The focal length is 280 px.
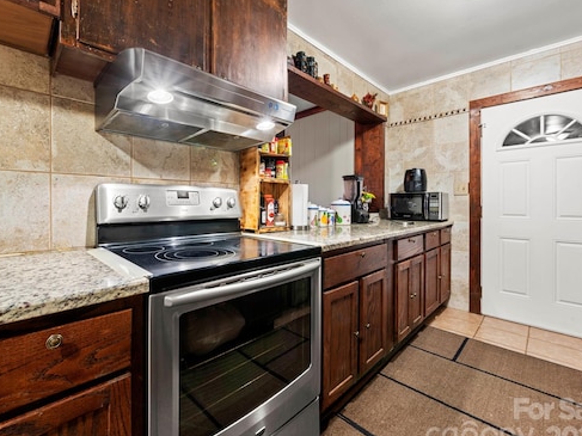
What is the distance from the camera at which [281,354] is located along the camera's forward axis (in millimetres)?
1131

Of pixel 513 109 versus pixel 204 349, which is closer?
pixel 204 349

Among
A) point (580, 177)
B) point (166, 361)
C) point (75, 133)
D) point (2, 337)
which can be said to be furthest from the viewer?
point (580, 177)

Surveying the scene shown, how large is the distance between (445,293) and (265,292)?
97.3 inches

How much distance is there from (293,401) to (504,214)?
8.76 feet

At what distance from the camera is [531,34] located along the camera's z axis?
2440 millimetres

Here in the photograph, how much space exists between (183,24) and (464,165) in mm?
2870

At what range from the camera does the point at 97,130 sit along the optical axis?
3.68 feet

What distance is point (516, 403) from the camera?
5.60 feet

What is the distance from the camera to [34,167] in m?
0.96

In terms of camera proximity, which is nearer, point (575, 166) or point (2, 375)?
point (2, 375)

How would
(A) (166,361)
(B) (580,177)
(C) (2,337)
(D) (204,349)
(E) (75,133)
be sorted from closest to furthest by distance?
(C) (2,337), (A) (166,361), (D) (204,349), (E) (75,133), (B) (580,177)

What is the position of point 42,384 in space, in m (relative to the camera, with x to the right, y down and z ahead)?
(-0.52, 0.35, 0.54)

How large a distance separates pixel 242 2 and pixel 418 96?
2.51 m

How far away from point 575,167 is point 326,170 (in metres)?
2.21

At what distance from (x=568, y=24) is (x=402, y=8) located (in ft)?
4.29

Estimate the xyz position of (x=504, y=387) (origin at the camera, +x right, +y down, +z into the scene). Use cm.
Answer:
(120, 97, 184)

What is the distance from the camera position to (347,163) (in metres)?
3.64

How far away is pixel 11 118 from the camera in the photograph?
91 centimetres

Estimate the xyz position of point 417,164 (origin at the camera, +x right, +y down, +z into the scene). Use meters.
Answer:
(1.32, -0.58, 3.25)

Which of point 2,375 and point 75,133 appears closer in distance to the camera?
point 2,375

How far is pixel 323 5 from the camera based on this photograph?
6.25ft

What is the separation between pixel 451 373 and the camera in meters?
1.94
